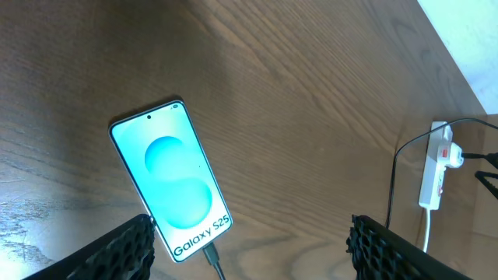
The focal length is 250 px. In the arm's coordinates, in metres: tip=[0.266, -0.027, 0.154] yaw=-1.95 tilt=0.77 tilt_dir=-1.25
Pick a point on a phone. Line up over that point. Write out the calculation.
Phone: at (154, 138)
Spot straight below the gripper: (143, 178)
Offset right in the picture: about 0.008 m
Offset up in the picture: about 0.036 m
Picture right, in the arm's axes = (cos(yaw), sin(yaw)) = (cos(-1.95), sin(-1.95)) = (-0.370, -0.929)
Picture up, in the arm's axes = (-sin(yaw), cos(yaw)) = (0.929, -0.370)
Move = offset right * picture right + offset up * picture up = 0.008 * (-0.370, -0.929) + 0.036 * (0.929, -0.370) = (0.030, -0.021) m
Target = tip + move = (0.266, -0.027) + (0.030, -0.021) = (0.296, -0.048) m
Length of the move = sqrt(0.030^2 + (-0.021)^2) = 0.037 m
Lined up before moving (within 0.02 m)? 0.037 >= 0.02, so no
